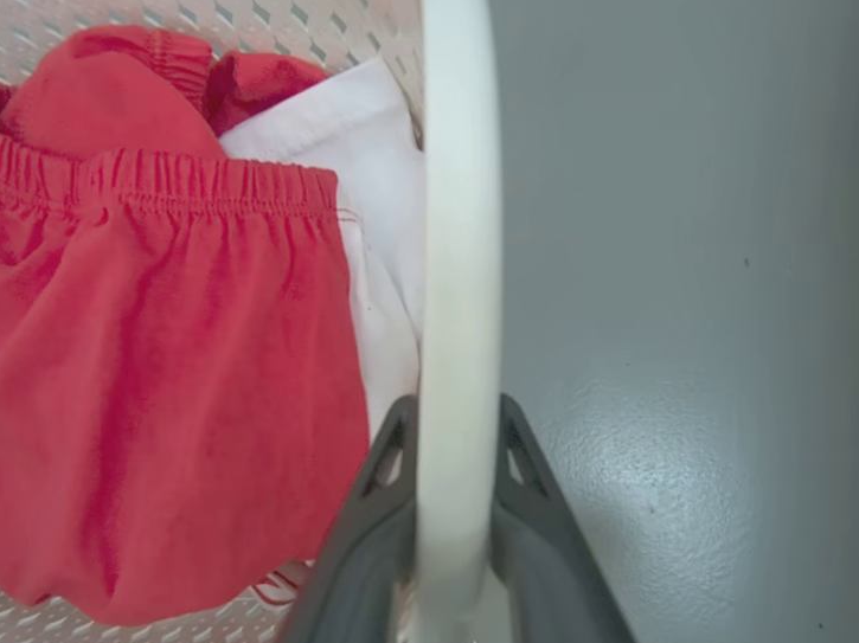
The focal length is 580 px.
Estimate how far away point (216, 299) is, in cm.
15.8
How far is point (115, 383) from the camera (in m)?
0.153
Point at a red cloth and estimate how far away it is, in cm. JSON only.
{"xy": [102, 436], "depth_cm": 15.3}
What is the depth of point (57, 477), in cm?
15.5
